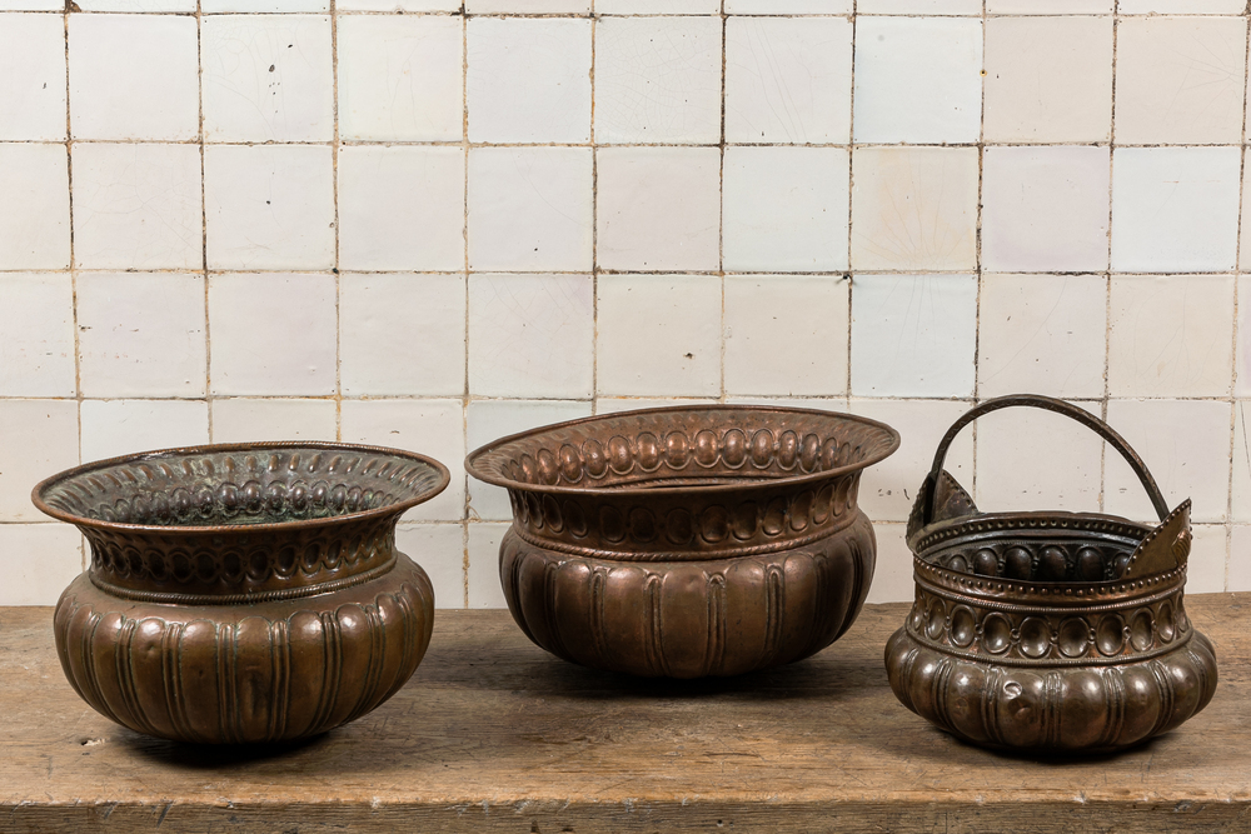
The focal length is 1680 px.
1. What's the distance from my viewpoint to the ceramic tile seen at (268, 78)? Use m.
1.61
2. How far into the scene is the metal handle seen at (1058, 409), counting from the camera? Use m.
1.38
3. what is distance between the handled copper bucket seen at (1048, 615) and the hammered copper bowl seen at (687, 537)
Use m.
0.29
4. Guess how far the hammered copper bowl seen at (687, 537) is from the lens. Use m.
1.36
